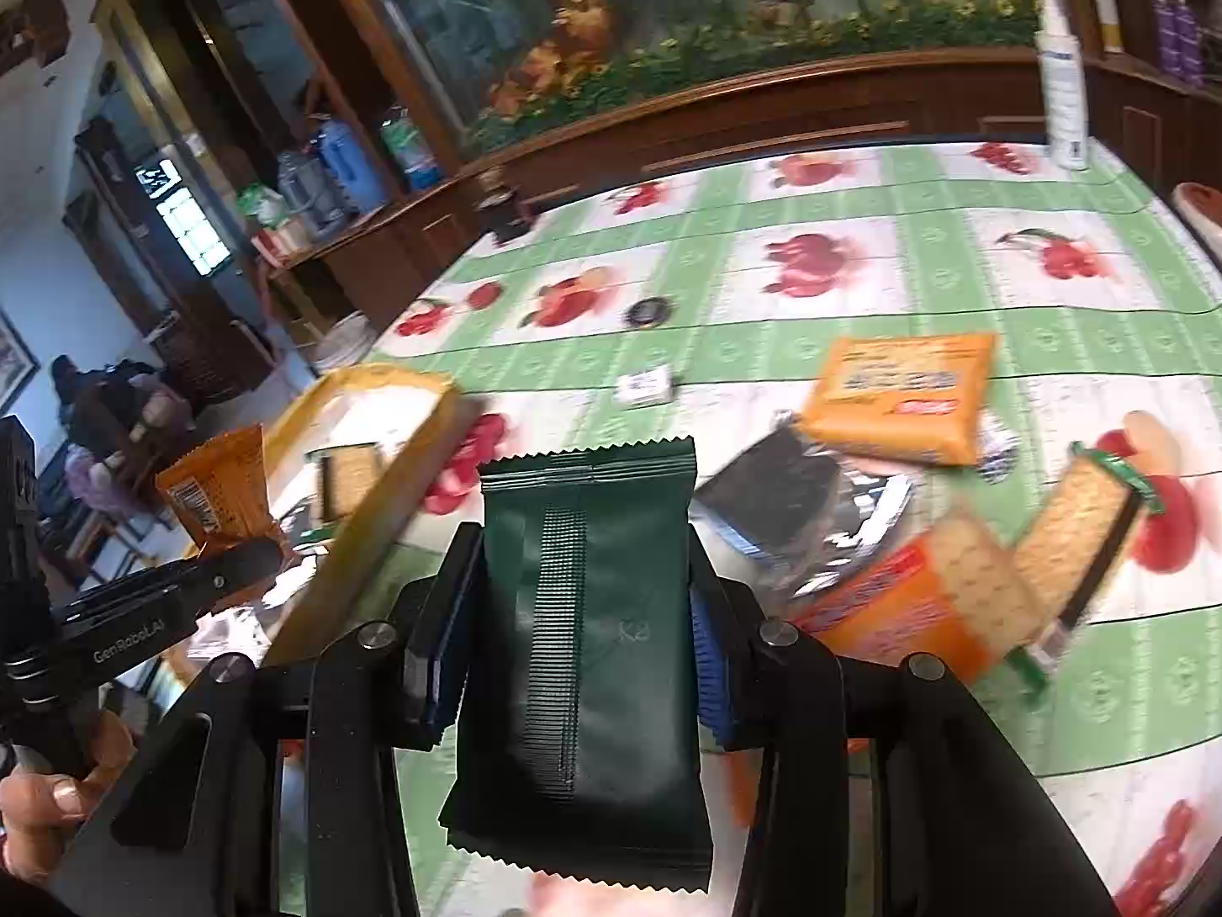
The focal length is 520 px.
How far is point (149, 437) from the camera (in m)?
2.377
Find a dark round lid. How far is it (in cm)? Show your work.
Pixel: (647, 312)
Edges: (623, 317), (675, 307)
Apparent size = sqrt((675 - 623)^2 + (317 - 307)^2) = 53 px
Actual size: about 4.0 cm
Depth = focal length * actual size / apparent size = 520 * 4.0 / 53 = 39.2 cm
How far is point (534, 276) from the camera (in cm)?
52.2
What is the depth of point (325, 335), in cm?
211.3
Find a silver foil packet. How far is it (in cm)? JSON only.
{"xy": [802, 506], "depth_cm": 18.3}
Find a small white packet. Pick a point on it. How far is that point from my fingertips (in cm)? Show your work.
Where the fingertips would meet: at (577, 546), depth: about 12.9 cm
Small white packet: at (647, 385), depth: about 30.1 cm
Ahead = object depth - fingertip depth = 30.1 - 12.9 = 17.2 cm
Right of the fingertips: about 4.2 cm
Down from the fingertips: about -4.7 cm
Total distance = sqrt(ahead^2 + right^2 + down^2) = sqrt(17.2^2 + 4.2^2 + (-4.7)^2) = 18.3 cm
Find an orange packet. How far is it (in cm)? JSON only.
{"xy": [224, 497], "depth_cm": 19.6}
